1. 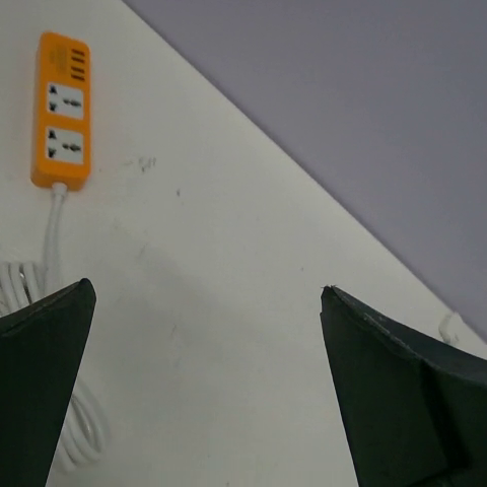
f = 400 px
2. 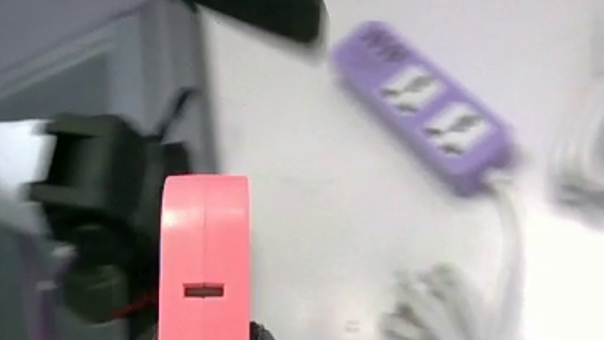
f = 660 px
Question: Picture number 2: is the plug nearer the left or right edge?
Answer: left

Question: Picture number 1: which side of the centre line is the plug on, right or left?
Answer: left

